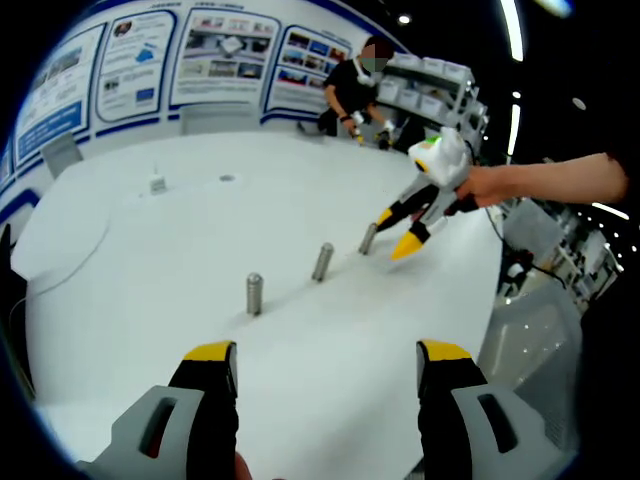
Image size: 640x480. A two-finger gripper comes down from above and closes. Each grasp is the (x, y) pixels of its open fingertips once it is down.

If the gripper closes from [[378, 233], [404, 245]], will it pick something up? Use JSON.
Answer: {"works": false, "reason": "misses"}

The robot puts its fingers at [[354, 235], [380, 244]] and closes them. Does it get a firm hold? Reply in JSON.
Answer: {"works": true}

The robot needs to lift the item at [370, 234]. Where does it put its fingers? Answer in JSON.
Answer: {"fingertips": [[353, 233], [381, 246]]}

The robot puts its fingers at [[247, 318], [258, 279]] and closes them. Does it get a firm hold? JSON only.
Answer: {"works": true}

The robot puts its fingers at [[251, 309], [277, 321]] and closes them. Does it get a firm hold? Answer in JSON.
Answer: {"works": false, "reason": "finger_hits_object"}

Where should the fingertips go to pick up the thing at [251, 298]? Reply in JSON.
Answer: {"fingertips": [[237, 280], [276, 314]]}

